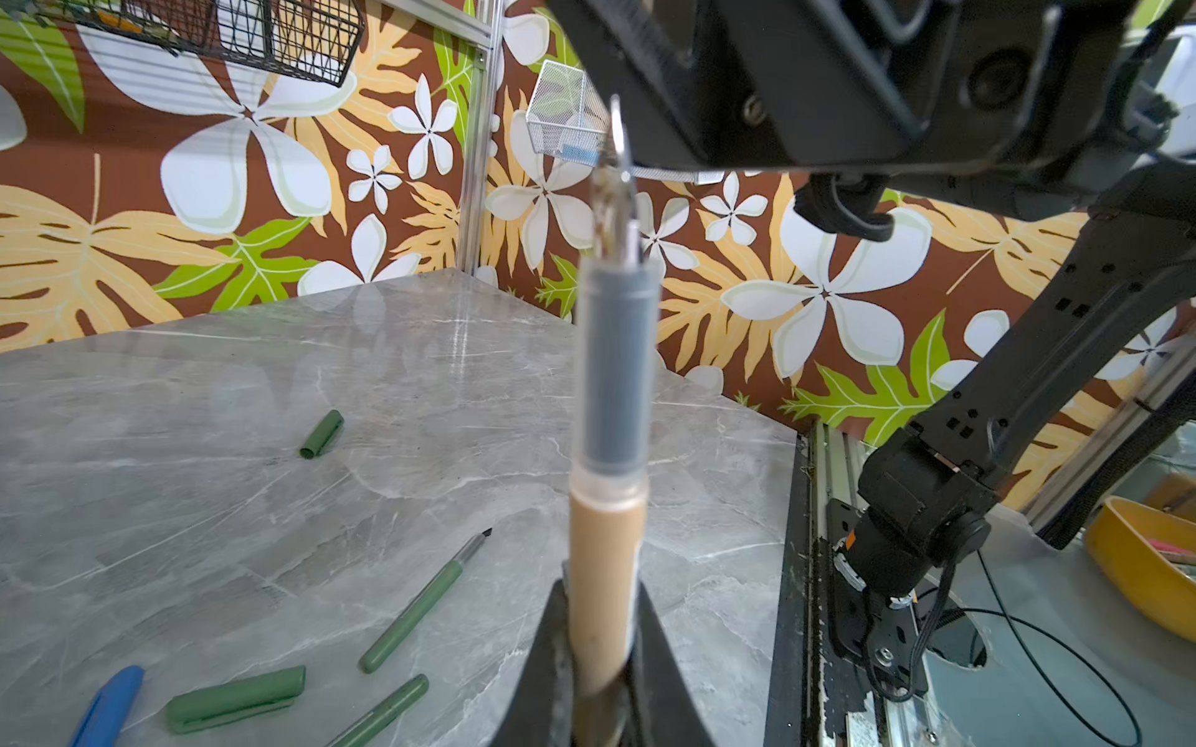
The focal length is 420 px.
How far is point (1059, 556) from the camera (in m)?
0.53
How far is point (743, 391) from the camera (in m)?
0.72
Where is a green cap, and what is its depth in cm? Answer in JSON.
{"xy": [213, 706], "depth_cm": 21.8}
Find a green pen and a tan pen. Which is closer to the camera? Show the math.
Green pen: pixel (425, 600), depth ≈ 29.2 cm
Tan pen: pixel (620, 284), depth ≈ 4.9 cm
Depths: 4.9 < 29.2
Answer: tan pen
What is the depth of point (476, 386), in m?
0.53
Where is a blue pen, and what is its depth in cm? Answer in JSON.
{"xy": [101, 724], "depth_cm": 20.2}
